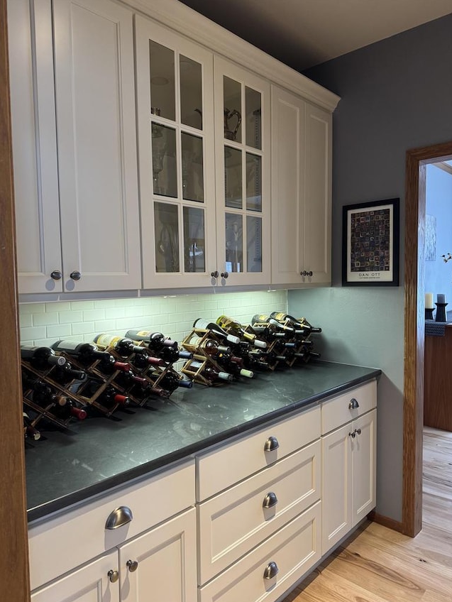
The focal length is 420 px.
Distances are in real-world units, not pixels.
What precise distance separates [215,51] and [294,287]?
3.99ft

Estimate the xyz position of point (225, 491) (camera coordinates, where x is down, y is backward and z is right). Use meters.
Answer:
(0.68, -1.47, 0.00)

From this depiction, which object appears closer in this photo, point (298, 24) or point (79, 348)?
point (79, 348)

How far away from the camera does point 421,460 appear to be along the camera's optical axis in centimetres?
238

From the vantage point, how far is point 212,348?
202 cm

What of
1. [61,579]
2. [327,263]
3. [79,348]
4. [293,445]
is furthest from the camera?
[327,263]

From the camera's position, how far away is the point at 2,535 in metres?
0.82

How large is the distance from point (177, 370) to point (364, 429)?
3.58ft

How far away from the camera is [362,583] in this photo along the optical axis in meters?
2.00

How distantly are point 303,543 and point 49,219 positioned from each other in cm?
172

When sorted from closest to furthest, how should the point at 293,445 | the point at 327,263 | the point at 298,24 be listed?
the point at 293,445, the point at 298,24, the point at 327,263

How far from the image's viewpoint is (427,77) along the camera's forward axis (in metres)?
2.17

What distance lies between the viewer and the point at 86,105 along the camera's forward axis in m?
1.40

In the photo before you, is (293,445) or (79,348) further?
(293,445)

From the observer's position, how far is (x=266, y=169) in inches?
82.7

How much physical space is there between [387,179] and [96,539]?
7.19 feet

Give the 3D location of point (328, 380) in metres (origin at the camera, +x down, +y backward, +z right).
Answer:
(0.41, -2.13, 0.53)

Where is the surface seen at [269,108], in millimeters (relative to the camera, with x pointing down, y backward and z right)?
(-967, -2092, 222)

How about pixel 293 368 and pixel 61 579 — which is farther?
pixel 293 368

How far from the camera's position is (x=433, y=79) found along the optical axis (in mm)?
2152

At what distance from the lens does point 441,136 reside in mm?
2138

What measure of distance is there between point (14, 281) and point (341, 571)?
2.12m

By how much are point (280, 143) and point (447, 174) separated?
395 cm
